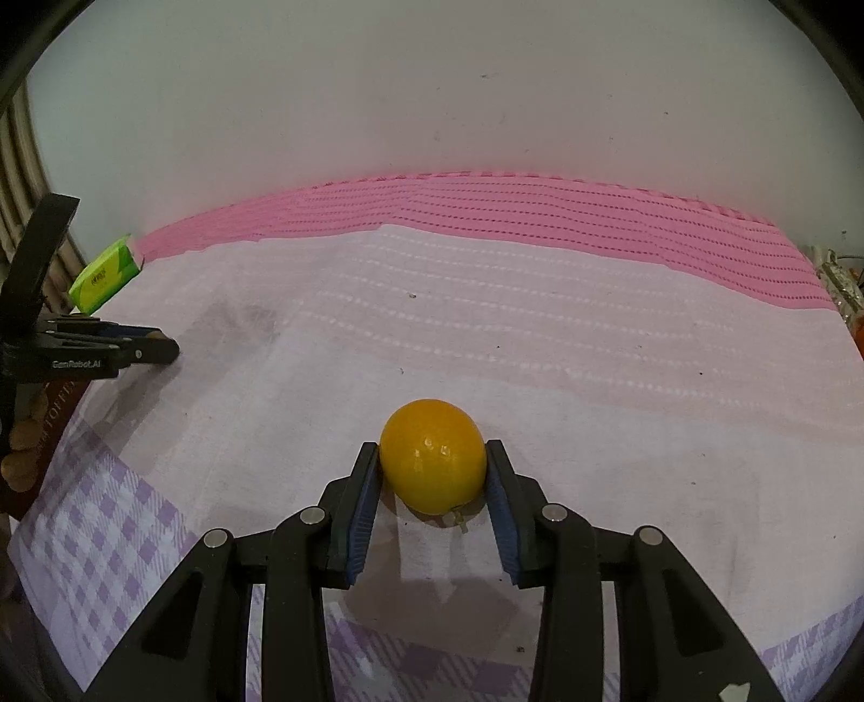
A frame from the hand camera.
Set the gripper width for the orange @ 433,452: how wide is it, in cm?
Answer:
Approx. 3.2 cm
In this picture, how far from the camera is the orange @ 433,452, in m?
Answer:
Approx. 0.095 m
